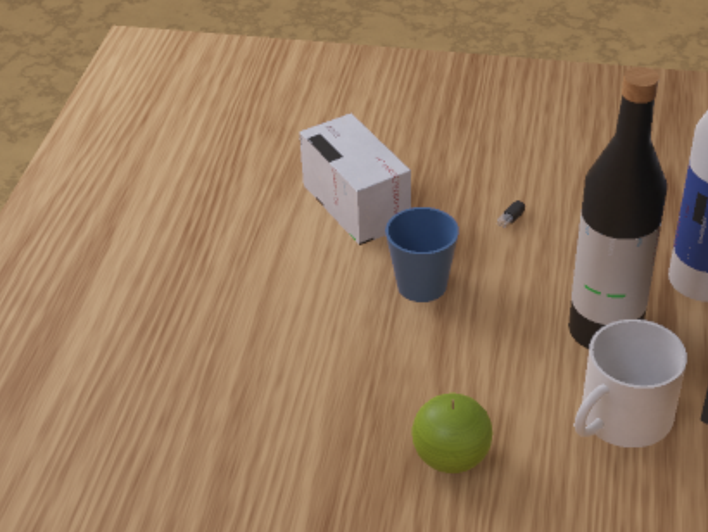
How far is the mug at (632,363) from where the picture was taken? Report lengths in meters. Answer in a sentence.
It's about 1.21 metres away.

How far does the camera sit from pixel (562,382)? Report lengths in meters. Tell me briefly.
About 1.23 metres.

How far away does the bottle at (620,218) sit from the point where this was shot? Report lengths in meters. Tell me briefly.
Somewhere near 1.14 metres.

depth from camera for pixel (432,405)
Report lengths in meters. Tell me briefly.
Depth: 1.13 metres.

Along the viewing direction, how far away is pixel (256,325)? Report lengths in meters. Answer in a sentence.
It's about 1.31 metres away.

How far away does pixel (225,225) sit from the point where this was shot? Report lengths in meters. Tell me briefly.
Around 1.43 metres.

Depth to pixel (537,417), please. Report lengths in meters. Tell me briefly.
Close to 1.20 metres.

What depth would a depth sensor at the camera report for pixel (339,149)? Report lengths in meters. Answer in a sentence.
It's roughly 1.40 metres from the lens.

